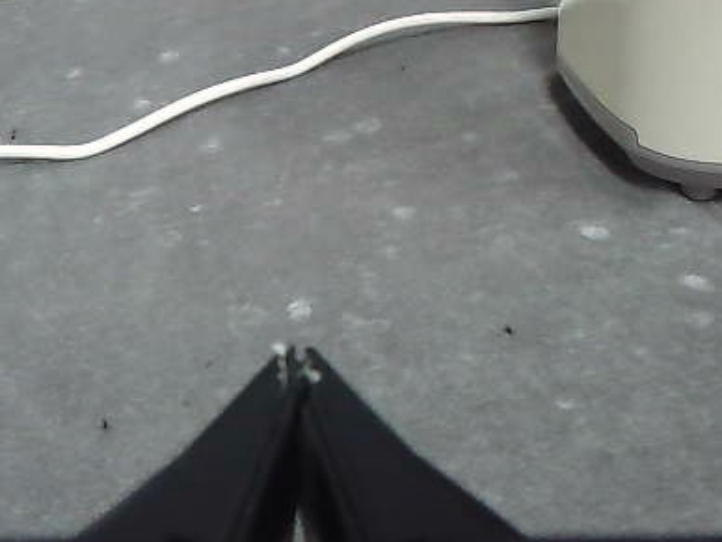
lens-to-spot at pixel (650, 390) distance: 29.1 centimeters.
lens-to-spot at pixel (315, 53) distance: 52.3 centimeters.
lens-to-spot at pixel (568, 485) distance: 26.5 centimeters.
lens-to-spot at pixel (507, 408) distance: 29.1 centimeters.
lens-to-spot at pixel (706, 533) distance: 24.8 centimeters.
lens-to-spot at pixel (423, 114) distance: 45.8 centimeters.
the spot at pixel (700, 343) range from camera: 30.5 centimeters.
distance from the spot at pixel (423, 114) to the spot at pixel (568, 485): 24.5 centimeters.
